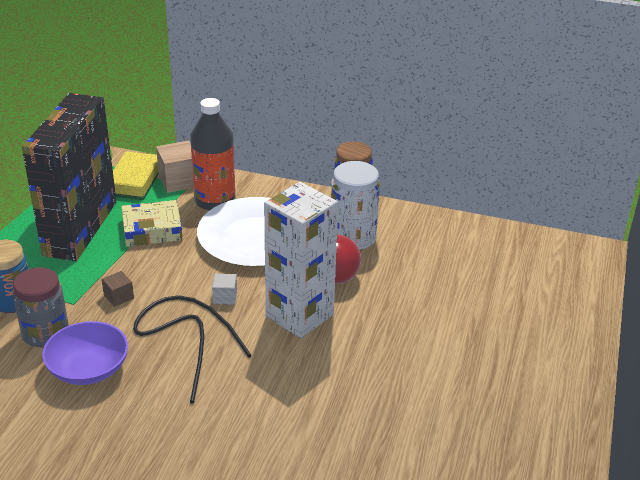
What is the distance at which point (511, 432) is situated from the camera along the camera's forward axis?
1.275m

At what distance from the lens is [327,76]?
1.963m

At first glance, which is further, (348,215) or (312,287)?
(348,215)

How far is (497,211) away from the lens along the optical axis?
6.661ft

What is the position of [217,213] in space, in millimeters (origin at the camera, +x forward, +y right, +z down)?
(1624, -168, -43)

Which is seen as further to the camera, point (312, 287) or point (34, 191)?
point (34, 191)

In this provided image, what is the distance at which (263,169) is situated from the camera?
7.026 ft

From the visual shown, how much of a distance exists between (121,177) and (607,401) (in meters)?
0.863

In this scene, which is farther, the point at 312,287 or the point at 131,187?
the point at 131,187

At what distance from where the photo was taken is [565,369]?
4.493ft

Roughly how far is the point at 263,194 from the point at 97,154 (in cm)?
29.5

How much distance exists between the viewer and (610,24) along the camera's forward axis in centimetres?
173.9

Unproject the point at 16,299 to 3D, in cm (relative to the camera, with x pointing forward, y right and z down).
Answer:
(133.9, -41.1, 8.0)

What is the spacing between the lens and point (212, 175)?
5.290ft

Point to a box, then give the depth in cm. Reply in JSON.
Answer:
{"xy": [70, 175], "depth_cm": 146.4}

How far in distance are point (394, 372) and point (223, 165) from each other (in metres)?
0.471

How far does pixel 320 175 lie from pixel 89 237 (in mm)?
664

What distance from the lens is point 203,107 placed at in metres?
1.563
